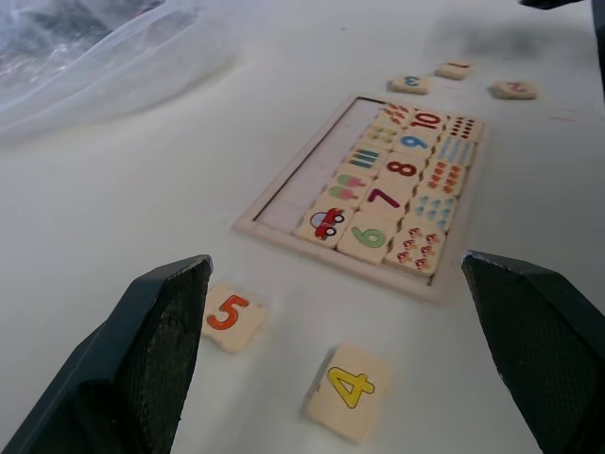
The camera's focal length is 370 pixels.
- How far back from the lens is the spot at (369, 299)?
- Estimated at 0.202m.
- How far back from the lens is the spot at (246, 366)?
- Estimated at 0.177m.
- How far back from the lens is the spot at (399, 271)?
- Estimated at 0.212m.
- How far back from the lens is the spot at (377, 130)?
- Estimated at 0.310m.
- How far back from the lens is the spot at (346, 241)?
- Estimated at 0.226m.
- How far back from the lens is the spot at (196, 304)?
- Estimated at 0.088m.
